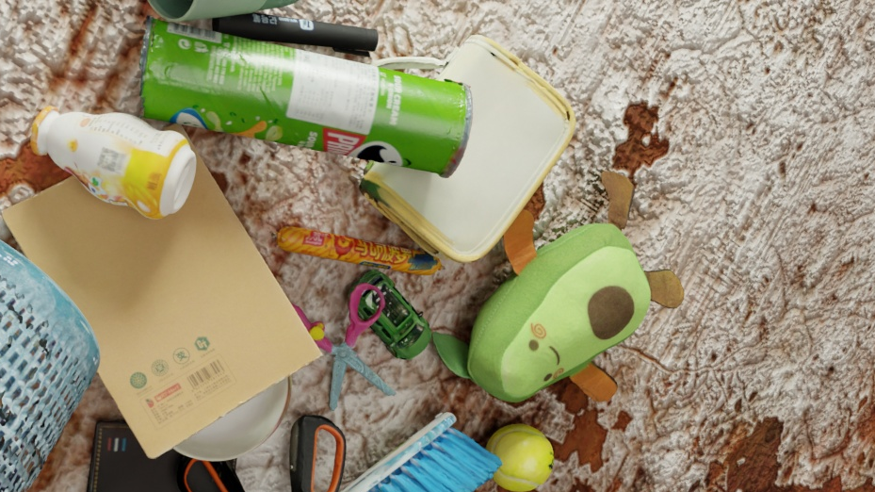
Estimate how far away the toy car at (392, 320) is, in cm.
75.0
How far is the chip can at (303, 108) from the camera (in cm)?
62.7
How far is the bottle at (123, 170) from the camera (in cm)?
60.1
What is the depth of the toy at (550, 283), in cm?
78.8
